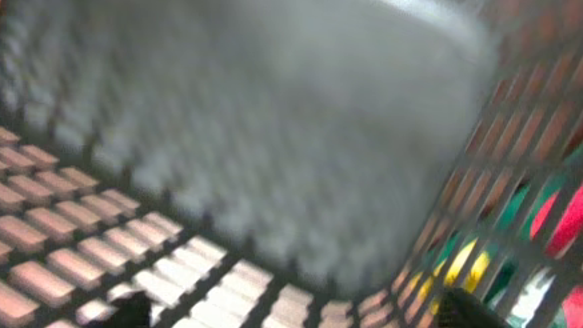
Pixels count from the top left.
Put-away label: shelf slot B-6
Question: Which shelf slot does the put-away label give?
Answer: shelf slot B-6

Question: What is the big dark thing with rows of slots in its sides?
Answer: a basket

Question: How far off is the solid floor near (252,131) from whoever took this picture in metres? Return JSON.
Answer: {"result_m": 0.324}

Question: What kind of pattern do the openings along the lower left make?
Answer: They form a grid of rows of small, roughly rectangular slots.

Question: Give the depth of the spot at (324,107) relative to the camera. Measure in metres. Return JSON.
Answer: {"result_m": 0.317}

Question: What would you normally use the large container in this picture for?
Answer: holding or carrying things

